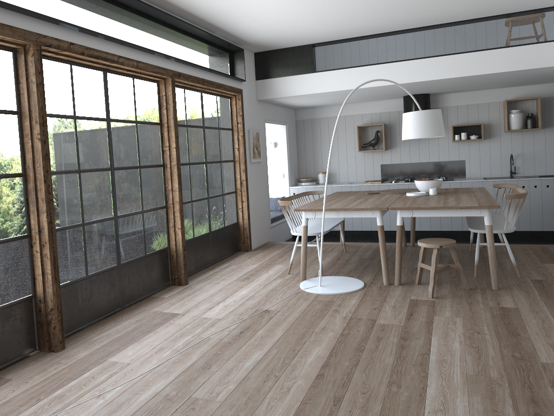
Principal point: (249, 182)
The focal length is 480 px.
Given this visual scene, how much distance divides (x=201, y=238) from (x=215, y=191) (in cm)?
69

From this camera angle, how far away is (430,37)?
20.3ft

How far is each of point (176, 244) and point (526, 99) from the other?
19.0ft

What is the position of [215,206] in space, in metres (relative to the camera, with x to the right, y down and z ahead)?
(-0.43, 0.31, 6.05)

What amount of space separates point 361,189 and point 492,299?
13.3 feet

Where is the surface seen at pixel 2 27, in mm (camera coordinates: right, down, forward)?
(-1589, -991, 3070)

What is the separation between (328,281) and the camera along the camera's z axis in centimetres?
479

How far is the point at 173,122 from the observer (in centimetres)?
494

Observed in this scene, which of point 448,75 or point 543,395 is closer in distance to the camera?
point 543,395

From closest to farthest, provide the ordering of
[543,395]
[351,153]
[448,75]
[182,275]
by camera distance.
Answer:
[543,395] → [182,275] → [448,75] → [351,153]

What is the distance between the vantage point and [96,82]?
13.4 feet

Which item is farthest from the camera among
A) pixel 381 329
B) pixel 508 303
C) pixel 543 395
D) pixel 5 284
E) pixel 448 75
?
pixel 448 75

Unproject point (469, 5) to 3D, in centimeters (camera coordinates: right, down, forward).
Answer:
(245, -198, 534)

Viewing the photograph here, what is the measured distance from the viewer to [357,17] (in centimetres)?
556

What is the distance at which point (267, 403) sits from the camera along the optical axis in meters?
2.51

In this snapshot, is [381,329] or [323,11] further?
[323,11]

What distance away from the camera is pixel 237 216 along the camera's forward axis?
6.65m

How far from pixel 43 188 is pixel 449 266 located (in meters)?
3.46

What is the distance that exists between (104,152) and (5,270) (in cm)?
133

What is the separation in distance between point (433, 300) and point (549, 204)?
160 inches

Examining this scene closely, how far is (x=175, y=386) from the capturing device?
277cm

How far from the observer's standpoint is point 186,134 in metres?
5.46

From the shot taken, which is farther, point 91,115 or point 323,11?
point 323,11
